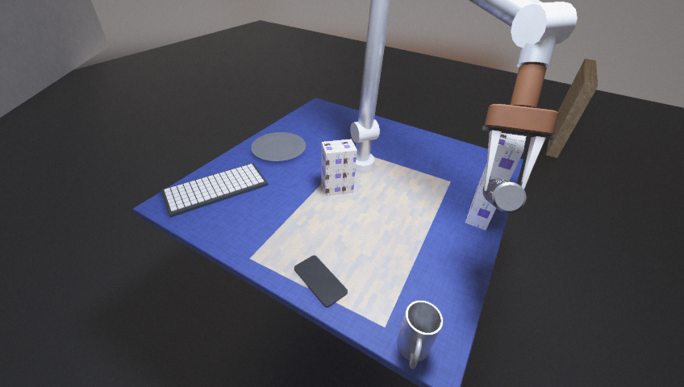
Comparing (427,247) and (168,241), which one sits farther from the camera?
(168,241)

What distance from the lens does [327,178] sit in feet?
3.241

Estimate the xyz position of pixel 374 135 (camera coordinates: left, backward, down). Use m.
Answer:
(-0.108, -1.064, -0.193)

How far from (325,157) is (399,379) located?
1.080 metres

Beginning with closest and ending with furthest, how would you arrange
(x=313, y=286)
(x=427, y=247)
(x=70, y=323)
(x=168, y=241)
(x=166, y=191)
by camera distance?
1. (x=313, y=286)
2. (x=427, y=247)
3. (x=166, y=191)
4. (x=70, y=323)
5. (x=168, y=241)

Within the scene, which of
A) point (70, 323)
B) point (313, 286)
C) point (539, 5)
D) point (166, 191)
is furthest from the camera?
point (70, 323)

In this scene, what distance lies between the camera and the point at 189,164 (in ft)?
8.393

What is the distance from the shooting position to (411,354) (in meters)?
0.634

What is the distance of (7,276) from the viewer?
1.727 metres

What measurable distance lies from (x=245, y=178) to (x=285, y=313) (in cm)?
87.2

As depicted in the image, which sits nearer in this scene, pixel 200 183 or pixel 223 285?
pixel 200 183

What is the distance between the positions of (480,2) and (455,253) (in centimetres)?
58.9

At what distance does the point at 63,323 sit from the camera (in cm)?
154.6

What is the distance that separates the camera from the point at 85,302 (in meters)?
1.632

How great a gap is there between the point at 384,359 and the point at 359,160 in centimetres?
65.6

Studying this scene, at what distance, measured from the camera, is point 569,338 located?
1.594 meters

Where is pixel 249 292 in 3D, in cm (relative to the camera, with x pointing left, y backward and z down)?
(49.1, -171.6, 52.5)

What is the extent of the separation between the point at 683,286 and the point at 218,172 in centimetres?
257.5

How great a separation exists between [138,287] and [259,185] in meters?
1.175

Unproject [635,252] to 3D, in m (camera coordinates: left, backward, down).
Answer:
(-1.855, -2.041, 0.375)

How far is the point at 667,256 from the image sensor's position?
202.7 cm

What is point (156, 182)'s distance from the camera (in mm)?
2375
